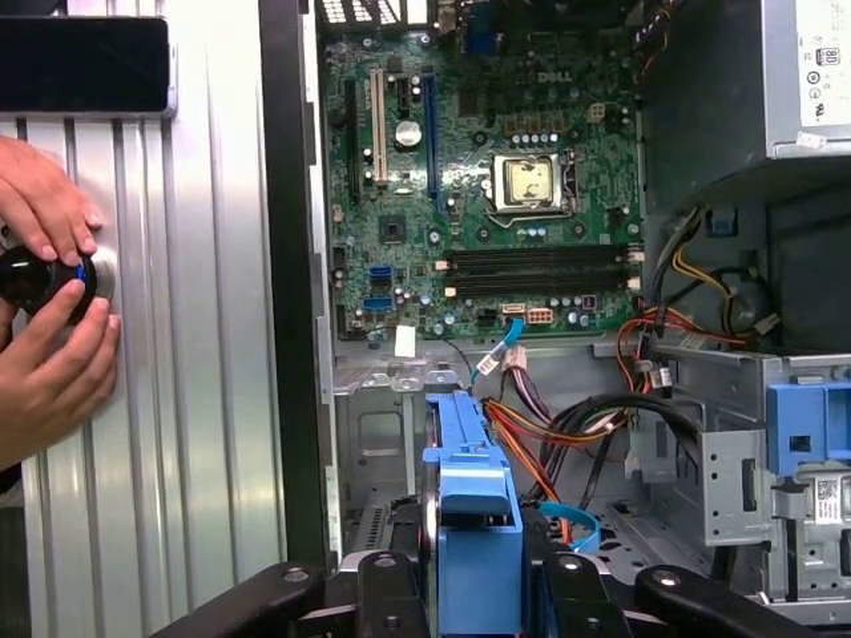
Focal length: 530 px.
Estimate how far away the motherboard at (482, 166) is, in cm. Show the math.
True span ≈ 23.1 cm
Edges: (477, 43), (490, 335)
Span in the image = √((490 - 477)² + (335 - 43)²) = 292 px
Depth = focal length · true span / span in the image = 530 · 23.1 / 292 = 41.9 cm
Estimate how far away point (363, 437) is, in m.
0.44
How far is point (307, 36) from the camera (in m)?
0.26
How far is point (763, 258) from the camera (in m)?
0.43
